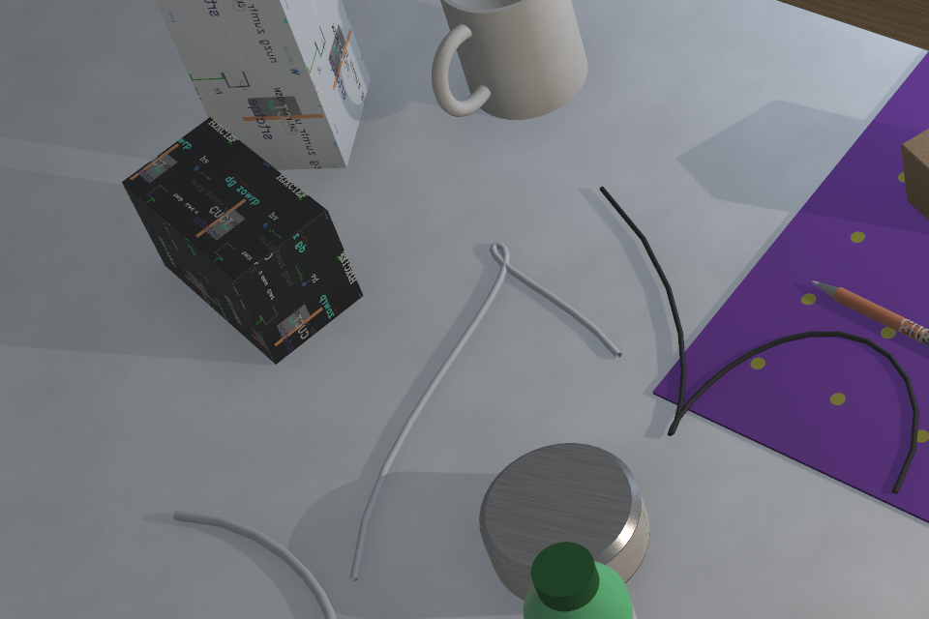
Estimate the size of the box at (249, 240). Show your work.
Actual size ≈ 14.3 cm
Opposite edges: (156, 157), (335, 317)
Size in the image = √((335 − 156)² + (317 − 157)²) = 240 px
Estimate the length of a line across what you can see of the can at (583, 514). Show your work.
Actual size ≈ 8.5 cm
Opposite edges: (480, 532), (643, 504)
Size in the image = √((643 − 480)² + (532 − 504)²) = 165 px
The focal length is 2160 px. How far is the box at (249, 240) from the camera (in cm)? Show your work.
Depth = focal length × actual size / size in the image = 2160 × 14.3 / 240 = 128.7 cm
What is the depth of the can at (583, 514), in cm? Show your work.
Depth = focal length × actual size / size in the image = 2160 × 8.5 / 165 = 111.3 cm
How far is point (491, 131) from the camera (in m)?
1.344
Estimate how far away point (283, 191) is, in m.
1.240
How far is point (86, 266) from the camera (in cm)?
135.2
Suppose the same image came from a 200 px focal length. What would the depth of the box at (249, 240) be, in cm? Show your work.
Depth = focal length × actual size / size in the image = 200 × 14.3 / 240 = 11.9 cm
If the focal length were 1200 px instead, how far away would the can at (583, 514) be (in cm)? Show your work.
Depth = focal length × actual size / size in the image = 1200 × 8.5 / 165 = 61.8 cm
